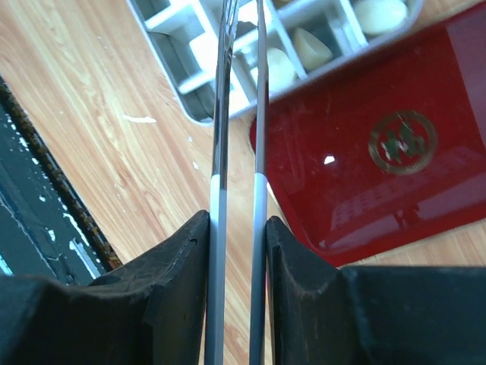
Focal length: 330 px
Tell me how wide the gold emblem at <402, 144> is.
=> 2.2 inches
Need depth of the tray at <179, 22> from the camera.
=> 10.5 inches
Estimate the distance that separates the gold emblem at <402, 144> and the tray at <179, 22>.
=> 8.5 inches
